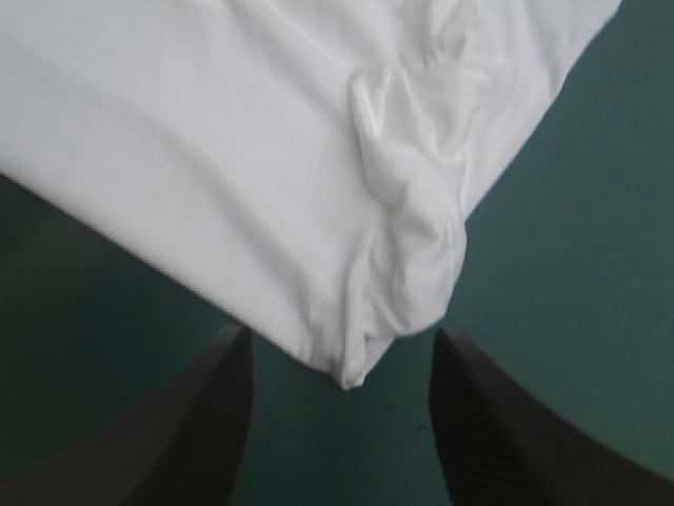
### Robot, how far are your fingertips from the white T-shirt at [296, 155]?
The white T-shirt is 197 mm away.

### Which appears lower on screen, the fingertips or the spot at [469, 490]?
In the 2D image, the spot at [469, 490] appears lower than the fingertips.

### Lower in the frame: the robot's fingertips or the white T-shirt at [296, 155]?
In the frame, the robot's fingertips appear lower than the white T-shirt at [296, 155].

